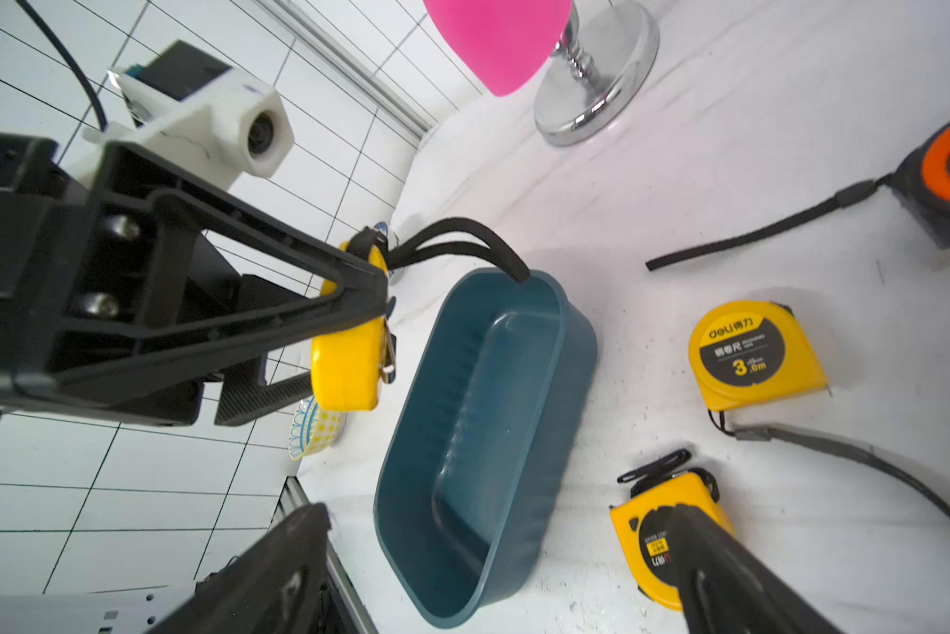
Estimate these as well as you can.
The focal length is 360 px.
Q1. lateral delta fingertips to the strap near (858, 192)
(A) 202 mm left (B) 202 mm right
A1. (B) 202 mm right

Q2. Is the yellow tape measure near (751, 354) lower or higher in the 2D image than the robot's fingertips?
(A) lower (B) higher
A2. (B) higher

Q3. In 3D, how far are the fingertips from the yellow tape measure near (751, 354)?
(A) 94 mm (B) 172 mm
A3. (B) 172 mm

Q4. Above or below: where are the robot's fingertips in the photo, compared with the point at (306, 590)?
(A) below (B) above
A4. (B) above

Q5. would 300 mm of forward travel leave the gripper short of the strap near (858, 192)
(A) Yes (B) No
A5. (B) No

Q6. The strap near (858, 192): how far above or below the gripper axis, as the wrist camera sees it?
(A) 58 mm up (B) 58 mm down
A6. (A) 58 mm up

